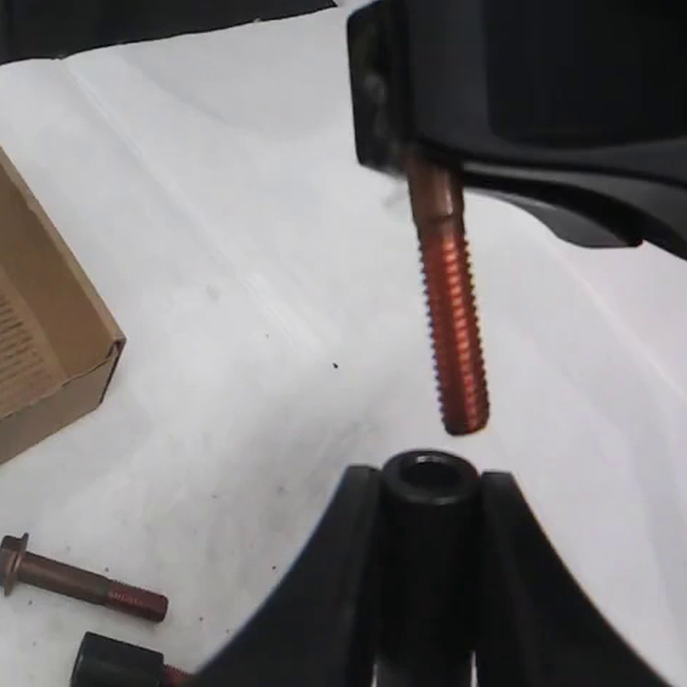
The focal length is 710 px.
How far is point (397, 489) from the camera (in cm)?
9.7
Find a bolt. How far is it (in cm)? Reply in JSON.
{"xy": [447, 321], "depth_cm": 10.3}
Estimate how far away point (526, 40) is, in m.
0.09
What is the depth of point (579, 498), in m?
0.43
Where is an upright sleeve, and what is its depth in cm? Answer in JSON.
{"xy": [431, 565], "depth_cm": 9.7}
